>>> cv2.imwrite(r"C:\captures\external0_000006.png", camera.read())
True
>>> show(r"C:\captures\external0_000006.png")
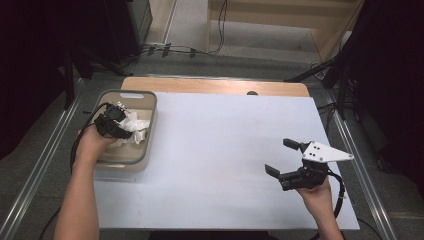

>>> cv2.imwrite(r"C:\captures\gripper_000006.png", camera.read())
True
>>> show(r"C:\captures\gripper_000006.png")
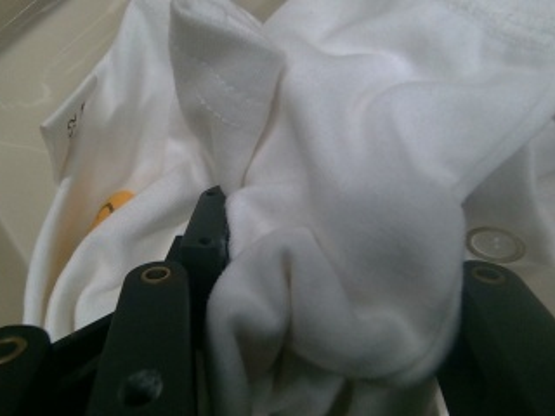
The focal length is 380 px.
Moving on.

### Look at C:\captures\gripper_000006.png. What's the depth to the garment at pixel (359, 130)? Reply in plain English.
About 7.0 cm from the camera.

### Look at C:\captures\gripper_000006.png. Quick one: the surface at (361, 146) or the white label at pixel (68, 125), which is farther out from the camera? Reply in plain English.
The white label at pixel (68, 125), I'd say.

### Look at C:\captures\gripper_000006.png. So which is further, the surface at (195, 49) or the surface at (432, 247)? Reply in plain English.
The more distant is the surface at (195, 49).

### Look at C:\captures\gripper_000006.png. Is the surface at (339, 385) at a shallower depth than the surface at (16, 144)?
Yes

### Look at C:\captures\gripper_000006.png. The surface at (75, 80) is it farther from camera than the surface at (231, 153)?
Yes

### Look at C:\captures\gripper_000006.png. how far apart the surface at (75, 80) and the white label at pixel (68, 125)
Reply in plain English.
Looks like 5.0 cm.

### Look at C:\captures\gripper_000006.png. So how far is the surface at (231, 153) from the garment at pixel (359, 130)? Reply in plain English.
It comes to 3.4 cm.

